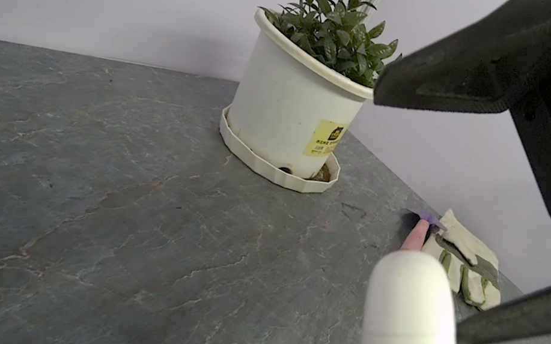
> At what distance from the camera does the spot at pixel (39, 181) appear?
Depth: 355 millimetres.
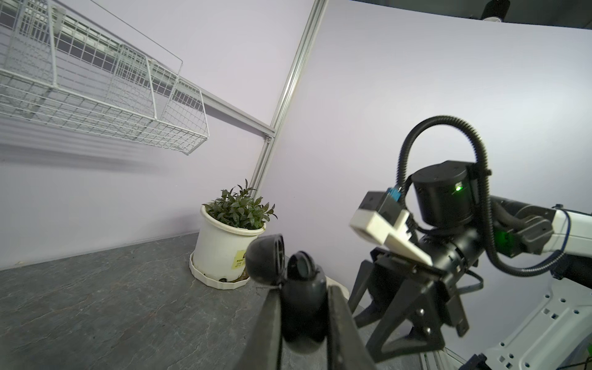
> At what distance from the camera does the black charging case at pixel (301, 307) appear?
Depth: 80 millimetres.
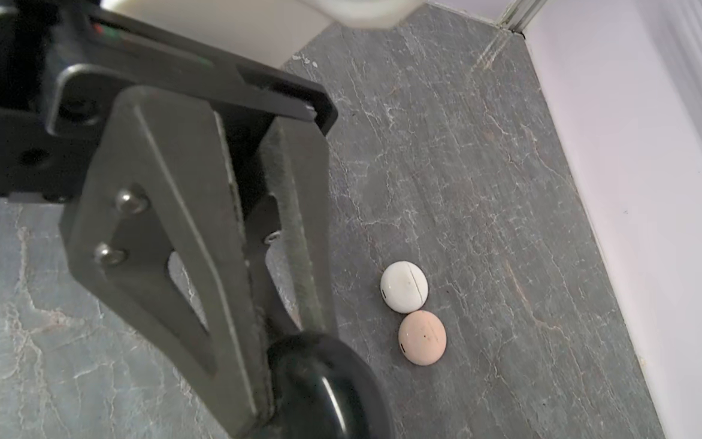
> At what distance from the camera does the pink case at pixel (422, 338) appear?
Depth: 374 millimetres.
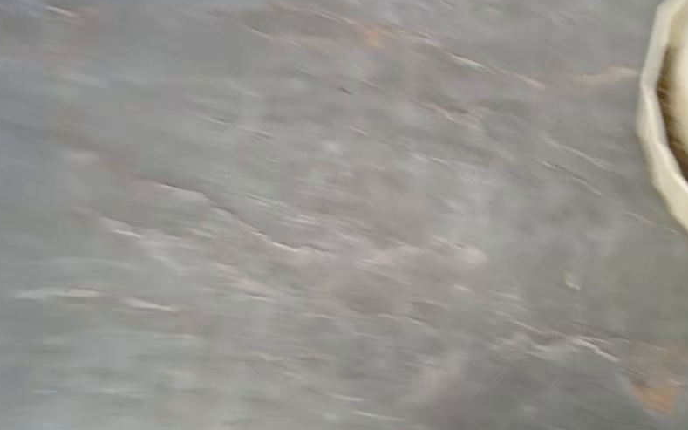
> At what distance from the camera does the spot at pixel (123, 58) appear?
Depth: 279 millimetres.
